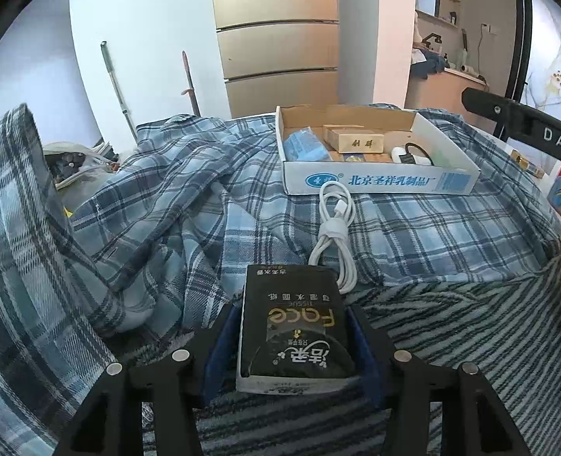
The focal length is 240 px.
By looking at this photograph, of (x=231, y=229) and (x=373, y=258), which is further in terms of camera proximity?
(x=231, y=229)

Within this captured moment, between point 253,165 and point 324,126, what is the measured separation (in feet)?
0.384

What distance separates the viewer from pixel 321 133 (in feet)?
1.125

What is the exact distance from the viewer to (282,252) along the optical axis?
186 millimetres

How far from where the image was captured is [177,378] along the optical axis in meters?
0.059

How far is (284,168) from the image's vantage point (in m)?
0.217

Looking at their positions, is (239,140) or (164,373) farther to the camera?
(239,140)

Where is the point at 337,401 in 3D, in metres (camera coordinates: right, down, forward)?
(0.025, 0.078, 0.085)

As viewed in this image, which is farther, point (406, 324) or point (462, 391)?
point (406, 324)

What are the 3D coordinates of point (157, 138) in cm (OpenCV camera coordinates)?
(-18.7, -13.8, 31.2)

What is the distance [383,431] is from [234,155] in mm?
315

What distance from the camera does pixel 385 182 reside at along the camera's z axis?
0.750ft

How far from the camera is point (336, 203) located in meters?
0.223

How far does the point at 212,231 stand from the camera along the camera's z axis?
0.726 ft

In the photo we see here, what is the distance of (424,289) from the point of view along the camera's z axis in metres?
0.142

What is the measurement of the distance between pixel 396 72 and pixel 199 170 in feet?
4.427

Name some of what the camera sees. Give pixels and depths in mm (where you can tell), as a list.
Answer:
- blue plaid shirt (175, 202): 218 mm
- cardboard box (374, 181): 227 mm
- coiled white cable (333, 234)
- striped cloth (468, 347): 103 mm
- black tissue pack (294, 327): 91 mm

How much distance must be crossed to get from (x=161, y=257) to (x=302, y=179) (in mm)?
143
